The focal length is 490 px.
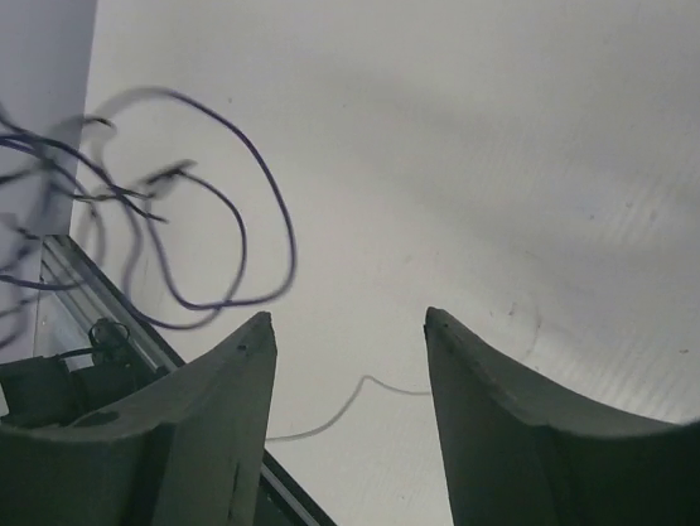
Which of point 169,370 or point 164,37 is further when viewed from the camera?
point 169,370

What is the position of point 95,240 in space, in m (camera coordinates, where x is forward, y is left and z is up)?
(0.635, 0.329, 0.029)

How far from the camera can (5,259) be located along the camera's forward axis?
0.72 metres

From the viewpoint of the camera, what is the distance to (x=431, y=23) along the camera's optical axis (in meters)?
0.30

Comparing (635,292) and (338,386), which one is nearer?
(635,292)

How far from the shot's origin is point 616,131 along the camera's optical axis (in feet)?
0.79

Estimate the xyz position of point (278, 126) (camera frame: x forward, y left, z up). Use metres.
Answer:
(0.397, 0.058, 0.110)

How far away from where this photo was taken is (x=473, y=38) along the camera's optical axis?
0.935 ft

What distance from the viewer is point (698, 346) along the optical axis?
229mm

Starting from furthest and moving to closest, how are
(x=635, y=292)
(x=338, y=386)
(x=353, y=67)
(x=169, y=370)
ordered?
(x=169, y=370) → (x=338, y=386) → (x=353, y=67) → (x=635, y=292)

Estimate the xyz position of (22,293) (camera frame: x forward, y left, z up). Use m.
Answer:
(0.759, 0.507, -0.047)

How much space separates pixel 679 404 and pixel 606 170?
0.12 metres

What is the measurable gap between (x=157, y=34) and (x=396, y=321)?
0.39m

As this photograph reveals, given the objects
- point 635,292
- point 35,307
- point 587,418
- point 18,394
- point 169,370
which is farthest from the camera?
point 35,307

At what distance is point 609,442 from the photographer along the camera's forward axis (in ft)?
0.14

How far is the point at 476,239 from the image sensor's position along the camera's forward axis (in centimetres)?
29.6

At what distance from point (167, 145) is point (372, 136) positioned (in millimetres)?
267

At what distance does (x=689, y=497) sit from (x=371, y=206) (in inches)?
12.24

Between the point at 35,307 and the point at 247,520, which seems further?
the point at 35,307

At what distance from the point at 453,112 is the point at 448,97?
0.39 inches

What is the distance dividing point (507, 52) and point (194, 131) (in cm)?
30.9

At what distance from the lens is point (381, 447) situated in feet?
1.17

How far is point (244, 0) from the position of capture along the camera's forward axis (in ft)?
1.35
